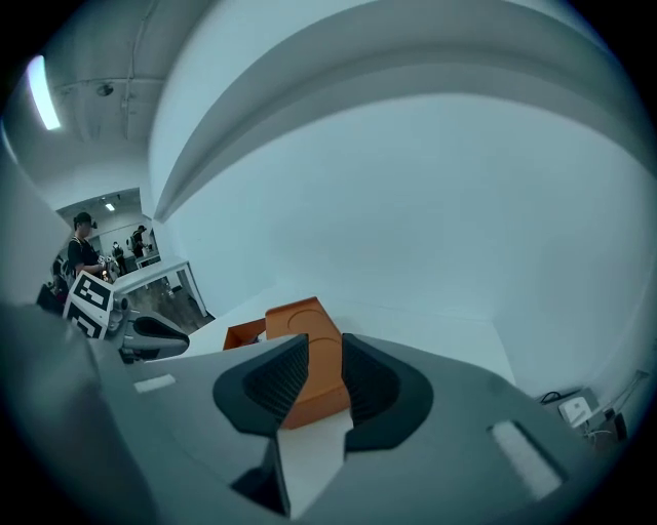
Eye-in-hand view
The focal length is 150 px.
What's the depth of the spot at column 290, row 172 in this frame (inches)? 17.4
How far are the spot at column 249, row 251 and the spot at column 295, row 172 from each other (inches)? 17.4
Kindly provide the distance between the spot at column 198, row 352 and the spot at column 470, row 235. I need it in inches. 29.4
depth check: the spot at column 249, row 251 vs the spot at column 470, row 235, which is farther spot at column 249, row 251
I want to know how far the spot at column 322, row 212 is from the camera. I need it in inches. 17.4
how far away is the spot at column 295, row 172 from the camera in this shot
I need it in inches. 17.1
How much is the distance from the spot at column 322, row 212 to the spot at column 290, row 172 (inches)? 6.8
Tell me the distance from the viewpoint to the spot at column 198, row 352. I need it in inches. 12.3
